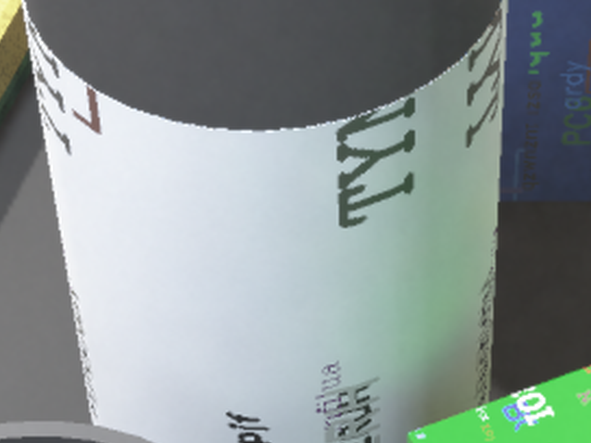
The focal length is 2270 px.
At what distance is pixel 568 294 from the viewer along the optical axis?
49.9cm

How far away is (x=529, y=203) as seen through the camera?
20.37 inches

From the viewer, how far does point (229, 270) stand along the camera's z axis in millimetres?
352

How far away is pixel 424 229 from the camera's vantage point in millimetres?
357

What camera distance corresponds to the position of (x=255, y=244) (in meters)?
0.347
